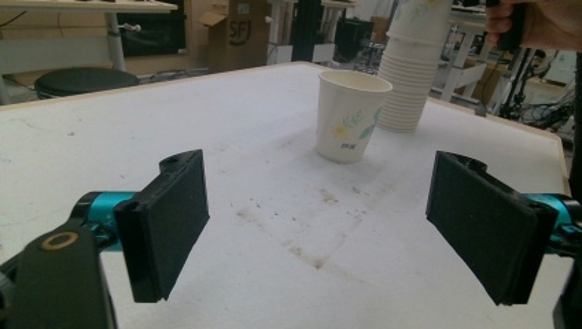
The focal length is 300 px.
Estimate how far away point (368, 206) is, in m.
0.249
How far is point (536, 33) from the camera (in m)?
0.342
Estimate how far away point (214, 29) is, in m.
2.440
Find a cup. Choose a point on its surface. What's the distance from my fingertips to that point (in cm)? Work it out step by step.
Where the fingertips would meet: pixel (318, 180), depth ≈ 11.2 cm
Cup: pixel (354, 91), depth ≈ 26.2 cm
Forward = object depth - fingertip depth = 26.2 - 11.2 = 15.0 cm
Right of the fingertips ≈ 4.7 cm
Down from the fingertips ≈ -7.0 cm
Distance = sqrt(forward^2 + right^2 + down^2) = sqrt(15.0^2 + 4.7^2 + (-7.0)^2) = 17.2 cm
